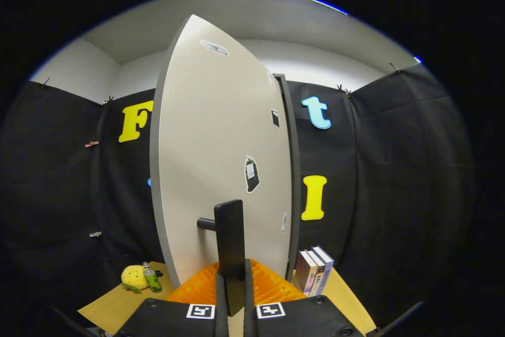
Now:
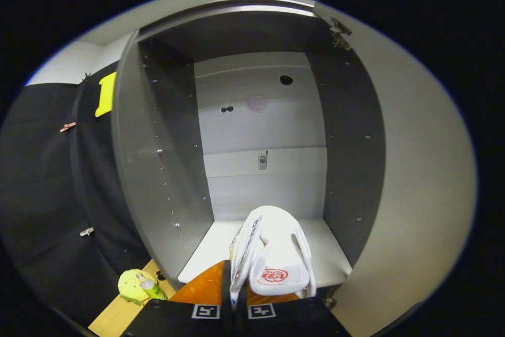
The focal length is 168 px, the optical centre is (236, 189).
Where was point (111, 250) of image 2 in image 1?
[113, 253]
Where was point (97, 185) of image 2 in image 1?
[114, 199]
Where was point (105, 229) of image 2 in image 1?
[112, 235]
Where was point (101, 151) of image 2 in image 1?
[120, 173]
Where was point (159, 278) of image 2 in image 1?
[154, 275]
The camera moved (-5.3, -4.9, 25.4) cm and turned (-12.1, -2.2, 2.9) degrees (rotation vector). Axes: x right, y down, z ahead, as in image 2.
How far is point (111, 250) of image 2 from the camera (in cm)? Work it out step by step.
In image 1: (113, 253)
Lens distortion: too large to triangulate
Estimated depth ≈ 68.4 cm
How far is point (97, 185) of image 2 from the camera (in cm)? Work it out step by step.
In image 1: (114, 199)
Lens distortion: too large to triangulate
Estimated depth ≈ 58.5 cm
